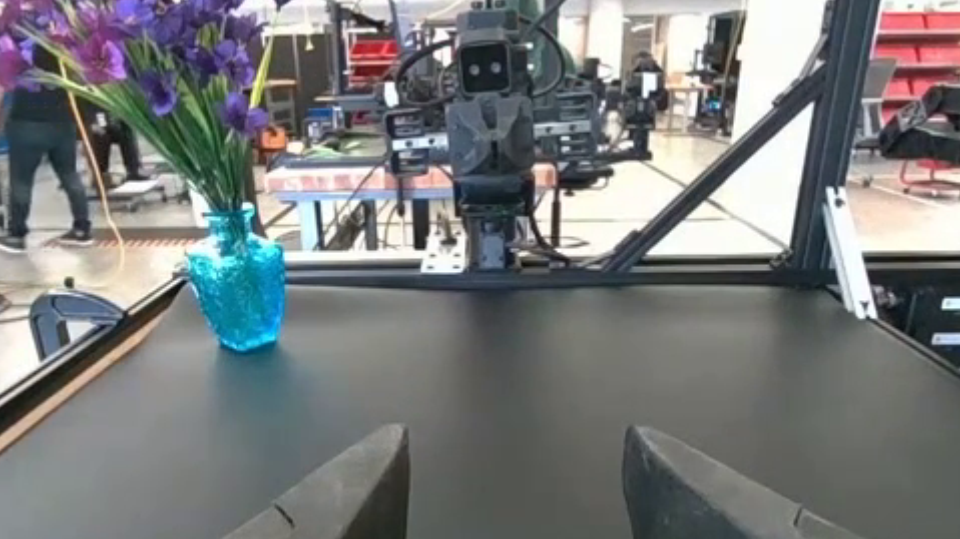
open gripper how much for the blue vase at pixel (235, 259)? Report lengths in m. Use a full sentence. The breadth of the blue vase at pixel (235, 259) is about 0.080 m.
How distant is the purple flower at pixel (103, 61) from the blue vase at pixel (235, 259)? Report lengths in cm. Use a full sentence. The actual distance between the blue vase at pixel (235, 259) and the purple flower at pixel (103, 61) is close to 19.0 cm.
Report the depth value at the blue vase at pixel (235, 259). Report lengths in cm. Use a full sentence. The blue vase at pixel (235, 259) sits 58.1 cm from the camera.
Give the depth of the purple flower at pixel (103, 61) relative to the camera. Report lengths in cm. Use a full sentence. From the lens, the purple flower at pixel (103, 61) is about 43.3 cm away.
